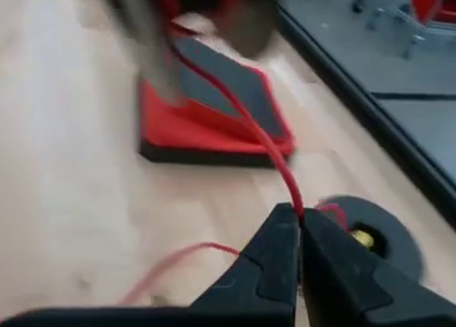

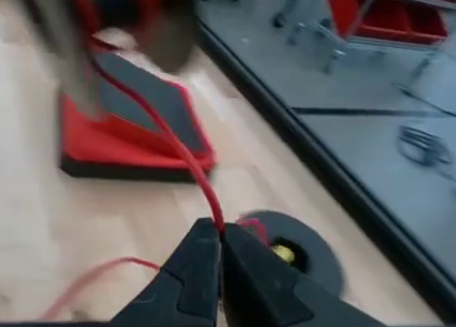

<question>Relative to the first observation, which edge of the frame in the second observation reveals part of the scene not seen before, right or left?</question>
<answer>right</answer>
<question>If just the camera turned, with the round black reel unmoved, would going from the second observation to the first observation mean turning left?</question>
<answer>yes</answer>
